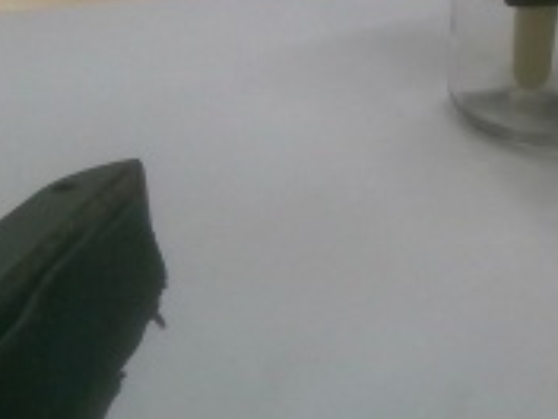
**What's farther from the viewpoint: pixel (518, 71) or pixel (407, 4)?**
pixel (407, 4)

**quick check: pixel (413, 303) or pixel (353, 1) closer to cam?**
pixel (413, 303)

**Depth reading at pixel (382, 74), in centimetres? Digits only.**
36.0

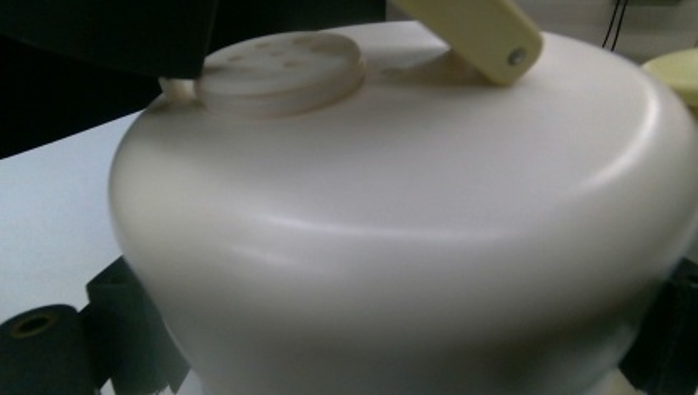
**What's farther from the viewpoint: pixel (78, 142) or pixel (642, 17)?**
pixel (642, 17)

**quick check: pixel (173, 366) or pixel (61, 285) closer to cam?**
pixel (173, 366)

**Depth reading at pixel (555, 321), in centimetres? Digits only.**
4.8

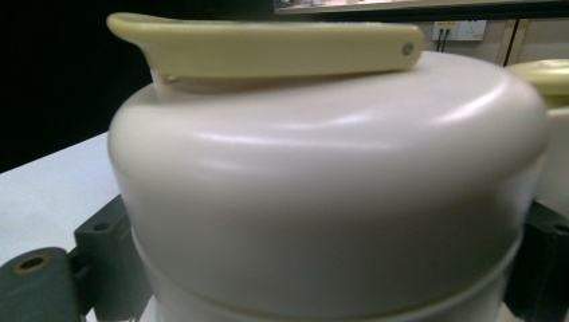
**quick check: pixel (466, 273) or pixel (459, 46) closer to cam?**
pixel (466, 273)

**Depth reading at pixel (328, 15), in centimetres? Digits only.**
117.2

